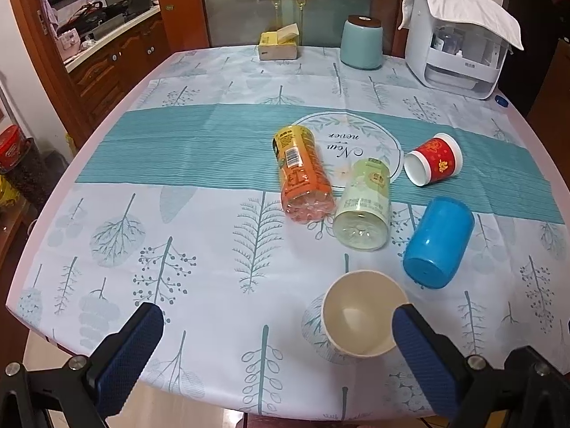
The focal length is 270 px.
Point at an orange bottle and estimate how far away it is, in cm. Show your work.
Position in the image: (301, 174)
Edges: (279, 179), (323, 168)
Span in the image = sqrt((323 - 279)^2 + (179 - 168)^2) = 45 px
Real span ≈ 5.7 cm
Depth = focal length * real span / span in the image = 270 * 5.7 / 45 = 34.2 cm
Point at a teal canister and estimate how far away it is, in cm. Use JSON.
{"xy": [361, 41], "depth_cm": 57.0}
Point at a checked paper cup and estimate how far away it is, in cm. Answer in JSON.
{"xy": [363, 321], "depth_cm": 20.4}
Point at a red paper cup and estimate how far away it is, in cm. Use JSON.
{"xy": [434, 159], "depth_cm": 35.0}
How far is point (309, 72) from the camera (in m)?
0.615
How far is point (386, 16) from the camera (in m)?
0.652
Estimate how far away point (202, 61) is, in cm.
70.0
